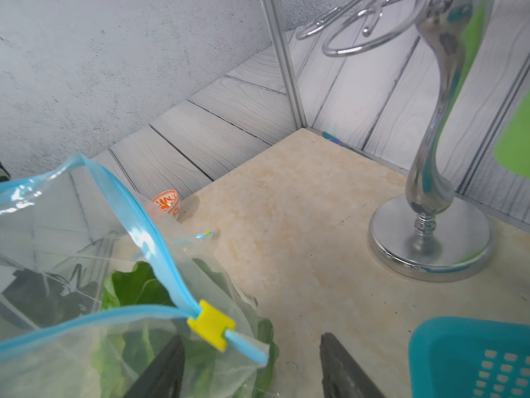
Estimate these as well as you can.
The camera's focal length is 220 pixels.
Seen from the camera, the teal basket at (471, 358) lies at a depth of 6 in.
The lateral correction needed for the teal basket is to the right.
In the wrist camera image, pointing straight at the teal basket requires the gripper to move down.
